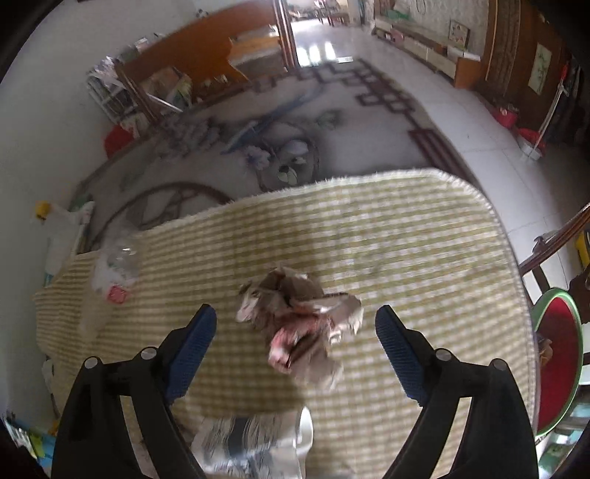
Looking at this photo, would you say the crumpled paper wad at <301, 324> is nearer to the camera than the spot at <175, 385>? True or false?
False
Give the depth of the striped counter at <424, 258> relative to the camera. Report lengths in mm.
About 169 millimetres
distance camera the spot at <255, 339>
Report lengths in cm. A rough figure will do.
About 17 centimetres
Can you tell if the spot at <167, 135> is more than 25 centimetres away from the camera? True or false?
True
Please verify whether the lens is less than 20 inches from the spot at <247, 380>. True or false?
True
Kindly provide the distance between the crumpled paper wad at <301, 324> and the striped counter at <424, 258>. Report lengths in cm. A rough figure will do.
About 12 centimetres
